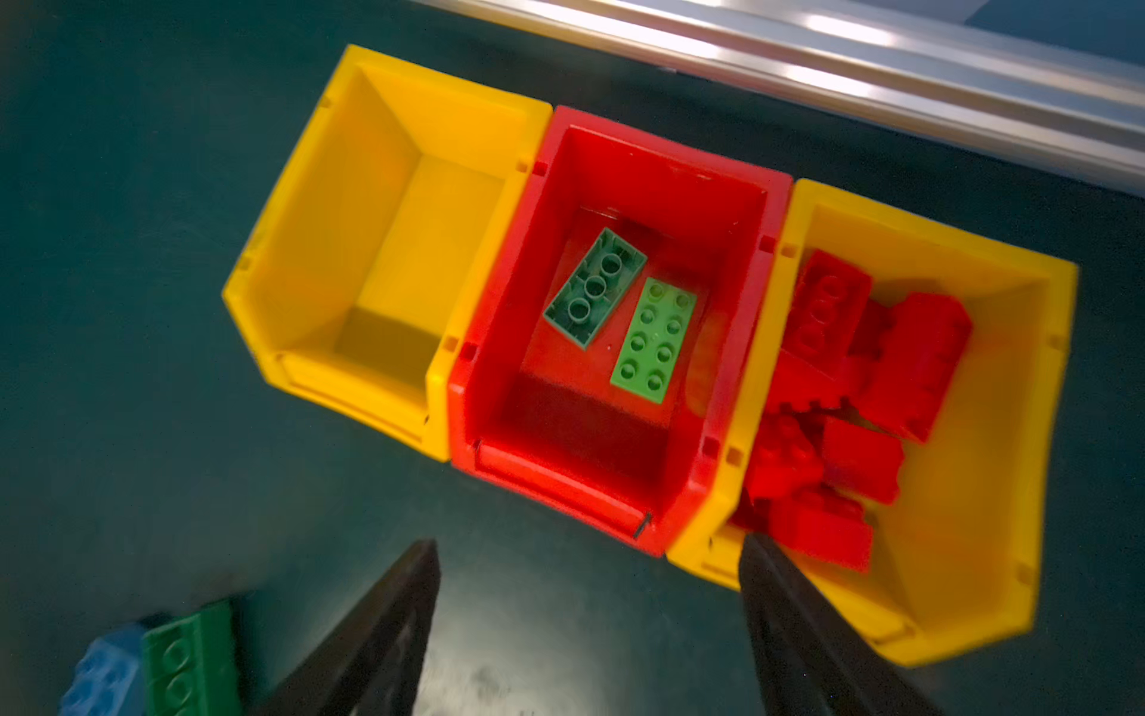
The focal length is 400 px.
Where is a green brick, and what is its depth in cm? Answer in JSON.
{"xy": [658, 329], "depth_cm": 23.5}
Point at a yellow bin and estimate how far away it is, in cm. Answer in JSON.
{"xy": [355, 284], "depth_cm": 26.0}
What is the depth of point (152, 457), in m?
0.26
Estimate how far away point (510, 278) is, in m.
0.18
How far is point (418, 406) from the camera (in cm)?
21.0
